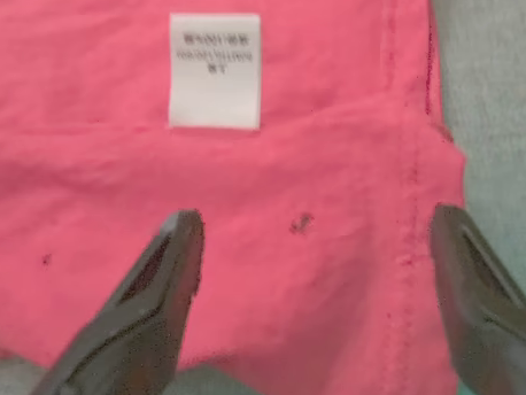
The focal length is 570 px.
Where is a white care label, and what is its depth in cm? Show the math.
Pixel: (211, 38)
Opposite edges: (214, 126), (216, 13)
Span in pixels = sqrt((216 - 214)^2 + (126 - 13)^2) = 113 px
Real span: about 3.3 cm
Depth = focal length * real span / span in pixels = 570 * 3.3 / 113 = 16.6 cm
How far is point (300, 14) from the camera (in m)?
0.215
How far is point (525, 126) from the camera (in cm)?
17.9
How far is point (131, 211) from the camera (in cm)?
16.3
